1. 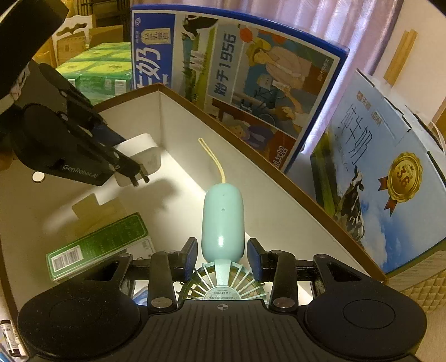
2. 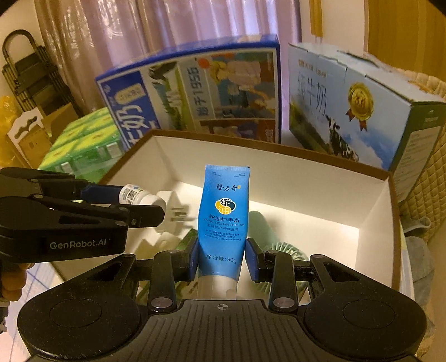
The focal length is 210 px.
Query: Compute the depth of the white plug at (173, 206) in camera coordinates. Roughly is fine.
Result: 30 cm
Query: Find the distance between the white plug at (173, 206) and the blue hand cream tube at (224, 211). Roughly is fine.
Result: 16 cm
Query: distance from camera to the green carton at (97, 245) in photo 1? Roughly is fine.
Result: 17 cm
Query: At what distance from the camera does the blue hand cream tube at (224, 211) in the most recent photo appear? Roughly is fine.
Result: 16 cm
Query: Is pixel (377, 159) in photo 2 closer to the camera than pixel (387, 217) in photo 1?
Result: no
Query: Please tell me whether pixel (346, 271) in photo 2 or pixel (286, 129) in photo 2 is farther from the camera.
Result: pixel (286, 129) in photo 2
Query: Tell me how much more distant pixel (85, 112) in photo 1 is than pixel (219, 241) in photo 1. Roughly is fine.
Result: 3 cm
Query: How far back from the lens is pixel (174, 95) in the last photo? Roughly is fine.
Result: 26 cm
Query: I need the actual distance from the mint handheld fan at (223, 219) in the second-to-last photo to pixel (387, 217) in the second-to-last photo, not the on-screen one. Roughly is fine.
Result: 15 cm
